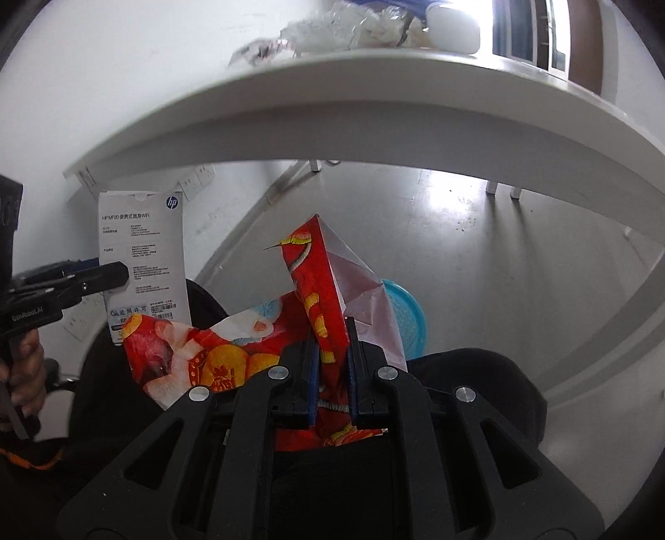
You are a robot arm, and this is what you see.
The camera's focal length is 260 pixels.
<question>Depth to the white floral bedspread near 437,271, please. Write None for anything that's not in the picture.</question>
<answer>None</answer>
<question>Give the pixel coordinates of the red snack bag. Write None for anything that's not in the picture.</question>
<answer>316,299</answer>
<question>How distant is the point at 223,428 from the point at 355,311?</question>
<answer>About 3.5 in apart.</answer>
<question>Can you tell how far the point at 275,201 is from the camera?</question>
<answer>It's about 52.0 in away.</answer>
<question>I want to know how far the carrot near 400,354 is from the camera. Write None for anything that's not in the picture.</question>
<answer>None</answer>
